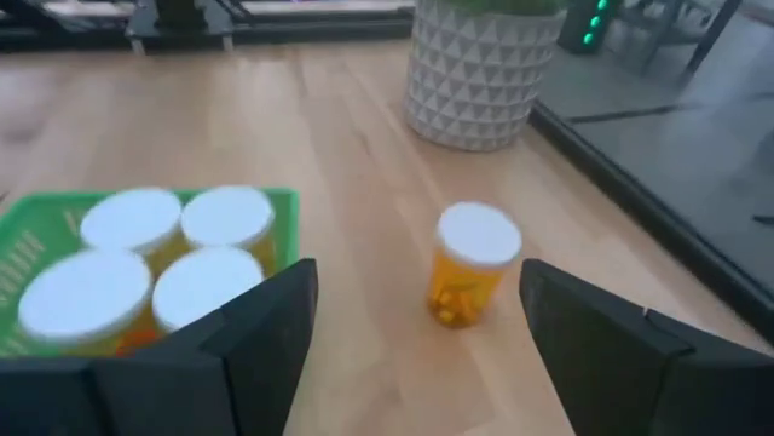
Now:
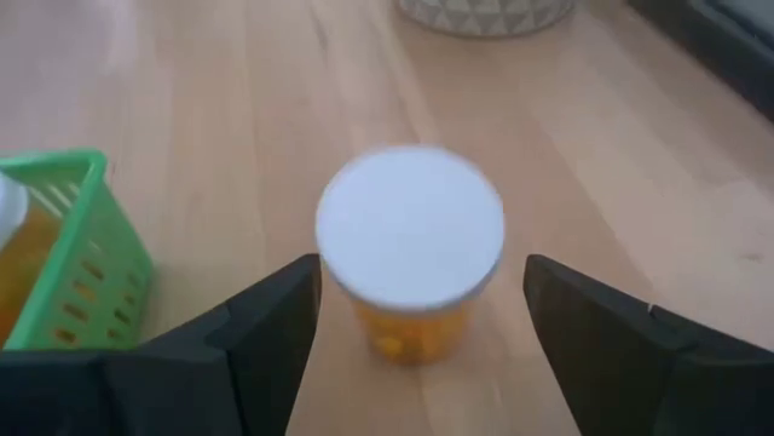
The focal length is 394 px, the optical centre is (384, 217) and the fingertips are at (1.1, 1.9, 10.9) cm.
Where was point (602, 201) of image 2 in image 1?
[544, 246]
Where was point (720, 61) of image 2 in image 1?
[595, 176]
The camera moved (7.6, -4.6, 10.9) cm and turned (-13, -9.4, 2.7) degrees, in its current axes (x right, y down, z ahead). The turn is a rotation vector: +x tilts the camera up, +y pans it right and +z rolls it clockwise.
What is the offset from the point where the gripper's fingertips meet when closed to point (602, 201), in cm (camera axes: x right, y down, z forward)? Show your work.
Same point in image 1: (544, 246)
Lens distortion: small
Corrected for the turn = (544, 246) rotated by (13, 9.4, -2.7) degrees = (627, 144)
Disparity in y = 144 - 201 = -57 px
Pixels from centre = 144 - 217 = -73 px
Depth = (focal length × move down - pixels from centre × move ahead) / disparity = (394 × (-4.6) - (-73) × 10.9) / (-57) = (-1812.4 - (-795.7)) / (-57) = -1016.7 / (-57) = 17.8 cm
Right of the camera = (x - centre x) × depth / focal length = (602 - 384) × 17.8 / 394 = 9.8 cm
Down from the camera = (y - centre y) × depth / focal length = (201 - 217) × 17.8 / 394 = -0.7 cm
Offset = (right, down, depth) - fingertips = (9.8, -0.7, 17.8) - (1.1, 1.9, 10.9) = (8.7, -2.6, 6.9) cm
Would the fingertips close on that exact spot? no
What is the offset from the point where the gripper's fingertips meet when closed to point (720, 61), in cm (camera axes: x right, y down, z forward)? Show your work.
Same point in image 1: (595, 176)
Lens distortion: small, but the parallax is too slight for a reliable depth
Depth by eye ≈ 20.0 cm
Right of the camera ≈ 17.3 cm
Down from the camera ≈ -8.0 cm
Offset = (right, down, depth) - fingertips = (17.3, -8.0, 20.0) - (1.1, 1.9, 10.9) = (16.2, -9.9, 9.1) cm
Would the fingertips close on that exact spot? no
